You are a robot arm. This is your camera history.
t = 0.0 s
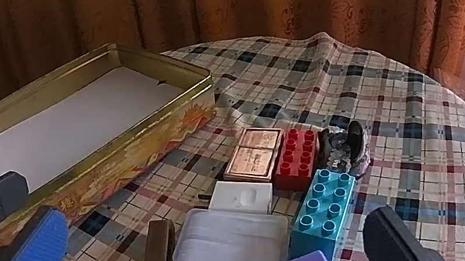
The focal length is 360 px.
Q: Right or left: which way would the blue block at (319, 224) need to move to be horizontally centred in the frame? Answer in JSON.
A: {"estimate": "left"}
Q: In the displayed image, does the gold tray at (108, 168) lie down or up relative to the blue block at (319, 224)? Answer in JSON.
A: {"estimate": "up"}
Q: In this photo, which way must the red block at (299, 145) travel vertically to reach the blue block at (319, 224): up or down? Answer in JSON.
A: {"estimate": "down"}
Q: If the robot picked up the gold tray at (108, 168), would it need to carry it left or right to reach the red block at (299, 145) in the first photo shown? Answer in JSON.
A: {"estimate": "right"}
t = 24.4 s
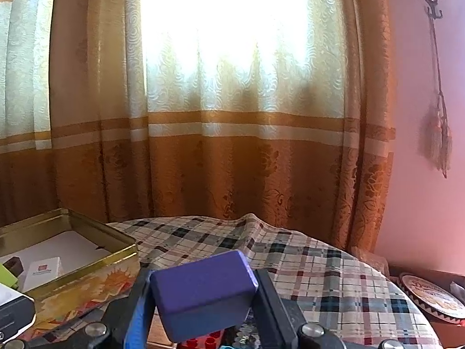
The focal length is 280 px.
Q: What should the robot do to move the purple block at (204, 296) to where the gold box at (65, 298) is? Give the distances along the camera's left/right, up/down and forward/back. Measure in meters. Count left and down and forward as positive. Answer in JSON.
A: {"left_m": 0.134, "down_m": 0.059, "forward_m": 0.144}
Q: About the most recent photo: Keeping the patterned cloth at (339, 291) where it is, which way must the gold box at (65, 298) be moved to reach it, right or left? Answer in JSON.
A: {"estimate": "right"}
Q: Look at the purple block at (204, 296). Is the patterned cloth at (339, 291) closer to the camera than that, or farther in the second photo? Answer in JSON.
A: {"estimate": "farther"}
